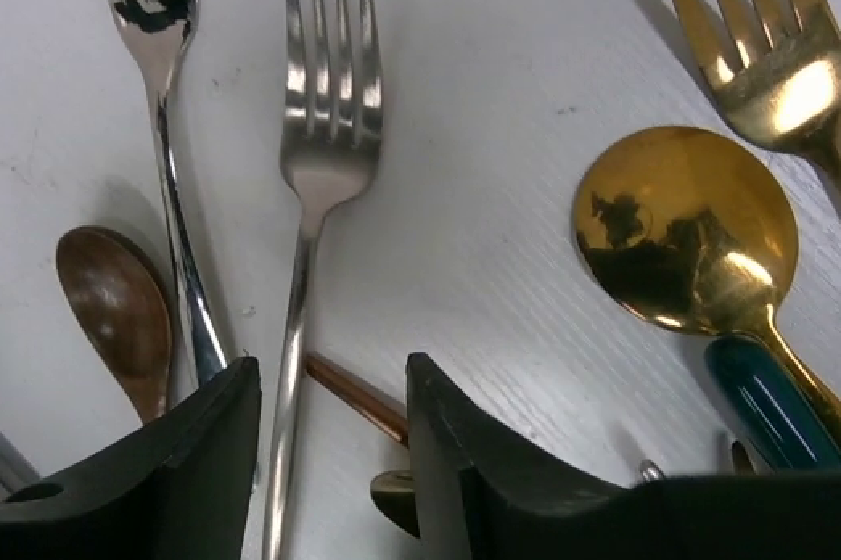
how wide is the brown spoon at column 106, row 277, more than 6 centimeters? no
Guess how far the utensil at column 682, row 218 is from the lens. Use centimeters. roughly 13.5 centimeters
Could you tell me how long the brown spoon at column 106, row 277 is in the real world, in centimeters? roughly 5.6 centimeters
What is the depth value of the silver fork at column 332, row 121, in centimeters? roughly 15.8 centimeters
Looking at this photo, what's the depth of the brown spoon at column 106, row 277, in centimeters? roughly 17.8 centimeters
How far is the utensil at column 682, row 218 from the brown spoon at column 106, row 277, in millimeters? roughly 147 millimeters
